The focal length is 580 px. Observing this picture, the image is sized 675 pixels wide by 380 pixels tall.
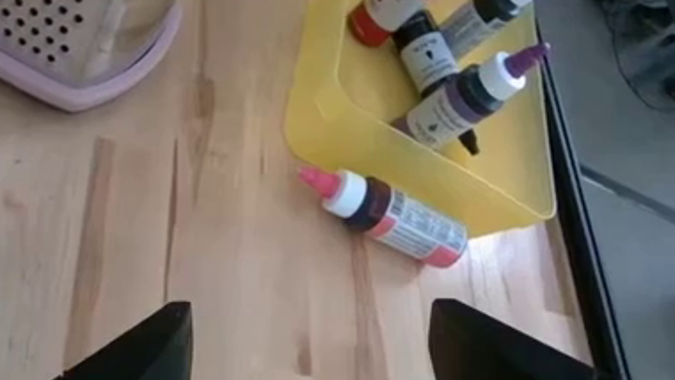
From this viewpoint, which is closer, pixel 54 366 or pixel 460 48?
pixel 54 366

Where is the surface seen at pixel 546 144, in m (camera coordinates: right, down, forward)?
(0.147, -0.032, 0.438)

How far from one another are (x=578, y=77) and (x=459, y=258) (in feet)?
9.099

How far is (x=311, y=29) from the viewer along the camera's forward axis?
0.410 meters

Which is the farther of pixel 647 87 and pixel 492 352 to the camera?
pixel 647 87

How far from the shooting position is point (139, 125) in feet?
1.022

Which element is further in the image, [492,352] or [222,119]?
[222,119]

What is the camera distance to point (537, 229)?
51.0cm

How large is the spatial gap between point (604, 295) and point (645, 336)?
205.5cm

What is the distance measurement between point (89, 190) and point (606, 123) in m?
2.933

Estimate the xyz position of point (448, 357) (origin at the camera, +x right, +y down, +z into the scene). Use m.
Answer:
(0.019, 0.029, 0.100)

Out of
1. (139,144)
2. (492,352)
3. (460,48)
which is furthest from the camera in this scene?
(460,48)

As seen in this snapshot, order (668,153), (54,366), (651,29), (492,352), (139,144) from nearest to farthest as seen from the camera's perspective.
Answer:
1. (492,352)
2. (54,366)
3. (139,144)
4. (668,153)
5. (651,29)

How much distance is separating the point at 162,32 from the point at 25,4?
9.5cm

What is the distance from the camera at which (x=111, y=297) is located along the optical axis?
260mm

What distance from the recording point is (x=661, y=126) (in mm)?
3230

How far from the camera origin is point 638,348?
2209 mm

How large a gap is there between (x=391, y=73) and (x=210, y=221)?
8.77 inches

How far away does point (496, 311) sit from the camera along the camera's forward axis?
0.431 m

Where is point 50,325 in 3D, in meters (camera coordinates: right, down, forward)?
(-0.126, 0.059, 0.238)

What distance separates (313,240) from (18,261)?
6.64 inches

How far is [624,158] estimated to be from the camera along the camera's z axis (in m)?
2.814

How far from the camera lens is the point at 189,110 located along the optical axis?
33.7 centimetres
